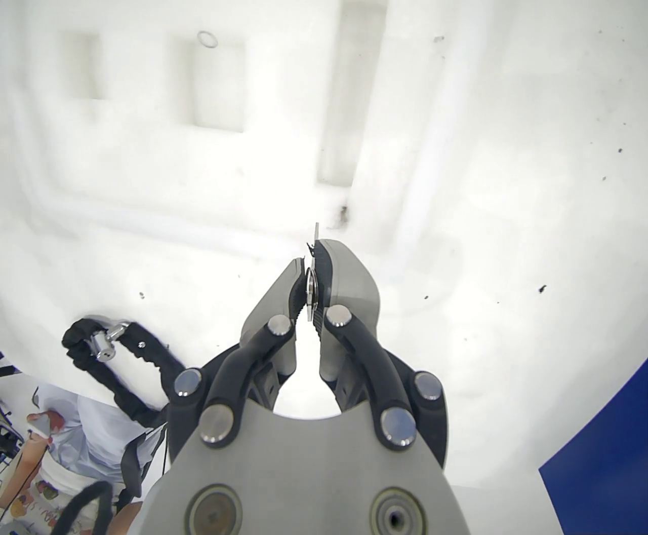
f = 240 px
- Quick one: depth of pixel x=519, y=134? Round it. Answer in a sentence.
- The z-distance from the camera to pixel x=519, y=134 is 15 centimetres.
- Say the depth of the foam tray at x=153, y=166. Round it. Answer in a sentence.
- Judging by eye, the foam tray at x=153, y=166 is 18 centimetres from the camera.
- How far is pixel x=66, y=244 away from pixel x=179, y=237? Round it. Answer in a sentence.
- A string stretched from pixel x=66, y=244 to pixel x=179, y=237 would measure 16 centimetres.
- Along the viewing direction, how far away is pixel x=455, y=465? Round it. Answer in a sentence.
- Pixel x=455, y=465 has a depth from the camera of 33 centimetres.
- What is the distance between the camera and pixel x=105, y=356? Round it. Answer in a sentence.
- Along the camera's viewing axis, pixel x=105, y=356 is 27 centimetres out.
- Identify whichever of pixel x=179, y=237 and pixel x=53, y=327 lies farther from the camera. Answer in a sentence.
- Of pixel x=179, y=237 and pixel x=53, y=327, the camera is farther from pixel x=53, y=327.
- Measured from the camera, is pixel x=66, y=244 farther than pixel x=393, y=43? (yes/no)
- Yes
